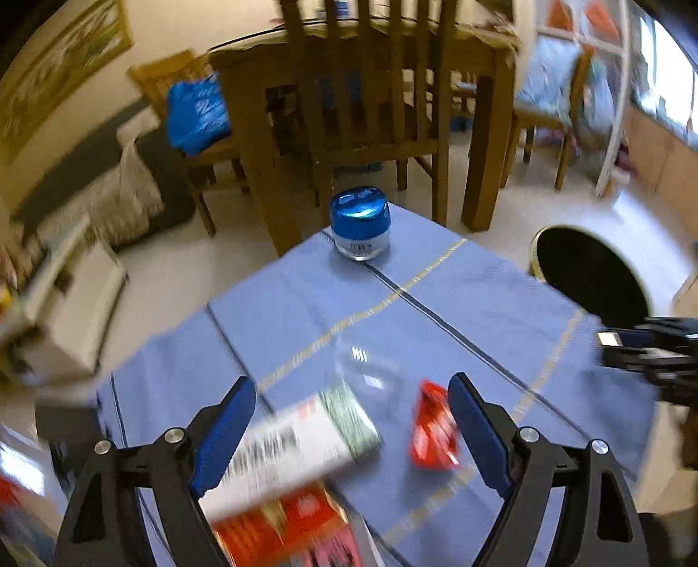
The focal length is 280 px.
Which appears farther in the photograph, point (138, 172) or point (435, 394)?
point (138, 172)

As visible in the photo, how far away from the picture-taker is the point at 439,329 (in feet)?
0.736

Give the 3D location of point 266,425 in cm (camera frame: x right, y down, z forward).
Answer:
(-5.1, 8.6, 14.9)

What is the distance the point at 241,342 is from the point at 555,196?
163.2cm

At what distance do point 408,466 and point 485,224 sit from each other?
102.6 cm

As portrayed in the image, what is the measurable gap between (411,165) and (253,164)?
103.1cm

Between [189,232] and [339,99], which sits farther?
[189,232]

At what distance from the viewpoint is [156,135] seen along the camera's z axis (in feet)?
3.113

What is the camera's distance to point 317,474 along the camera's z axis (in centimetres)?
13.0

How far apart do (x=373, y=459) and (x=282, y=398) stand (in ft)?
0.273

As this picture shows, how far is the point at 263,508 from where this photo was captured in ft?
0.419

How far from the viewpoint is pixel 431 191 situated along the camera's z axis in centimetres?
122.0

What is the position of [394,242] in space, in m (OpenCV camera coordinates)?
(0.051, -0.045, 0.304)

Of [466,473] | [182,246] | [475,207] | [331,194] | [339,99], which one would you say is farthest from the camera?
[182,246]

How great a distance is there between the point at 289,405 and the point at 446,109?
0.755 m

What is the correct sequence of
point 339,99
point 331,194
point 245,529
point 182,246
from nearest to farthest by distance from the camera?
point 245,529 → point 339,99 → point 331,194 → point 182,246

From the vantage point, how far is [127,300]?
97.9cm

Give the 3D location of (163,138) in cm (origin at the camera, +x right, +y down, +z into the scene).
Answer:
(-87.6, -71.2, 97.2)

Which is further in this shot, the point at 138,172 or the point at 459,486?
the point at 138,172

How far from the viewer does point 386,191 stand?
1245mm

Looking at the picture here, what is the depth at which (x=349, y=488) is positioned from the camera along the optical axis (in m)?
0.147

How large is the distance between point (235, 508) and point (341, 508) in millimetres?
66

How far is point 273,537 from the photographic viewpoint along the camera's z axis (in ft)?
0.374
